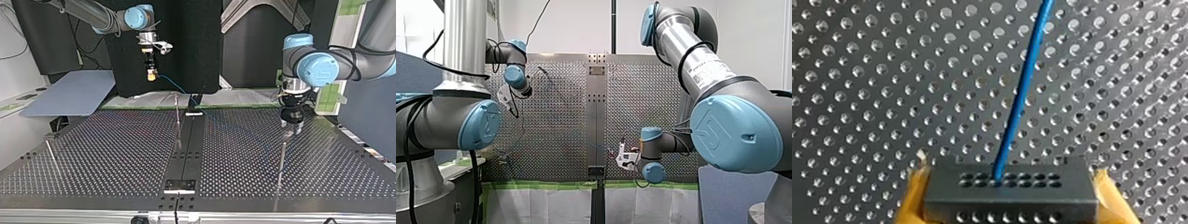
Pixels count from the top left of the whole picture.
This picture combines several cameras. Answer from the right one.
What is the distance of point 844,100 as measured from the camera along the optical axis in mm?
413

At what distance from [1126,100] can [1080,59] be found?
0.05 metres

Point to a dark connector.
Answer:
[1011, 194]

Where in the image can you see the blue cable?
(1033, 50)

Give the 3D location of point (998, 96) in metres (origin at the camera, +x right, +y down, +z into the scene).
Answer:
(0.007, -0.013, 0.406)

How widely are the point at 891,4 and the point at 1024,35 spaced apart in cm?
10.7

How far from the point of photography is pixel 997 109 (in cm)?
41.1

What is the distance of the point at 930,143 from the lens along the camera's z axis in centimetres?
42.5

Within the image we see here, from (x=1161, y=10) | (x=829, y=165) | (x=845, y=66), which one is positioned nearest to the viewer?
(x=1161, y=10)

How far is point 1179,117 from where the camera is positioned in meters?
0.41

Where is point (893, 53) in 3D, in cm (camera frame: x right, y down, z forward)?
(-7.9, -4.8, 39.6)

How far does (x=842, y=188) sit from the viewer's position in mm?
446

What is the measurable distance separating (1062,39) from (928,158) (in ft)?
0.52

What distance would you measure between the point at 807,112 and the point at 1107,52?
0.26 metres

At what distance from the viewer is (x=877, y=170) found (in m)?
0.44

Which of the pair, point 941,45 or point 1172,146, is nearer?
point 941,45

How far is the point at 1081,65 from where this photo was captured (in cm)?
39.2

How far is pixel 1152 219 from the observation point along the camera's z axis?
1.463 ft

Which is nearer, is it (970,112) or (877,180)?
(970,112)
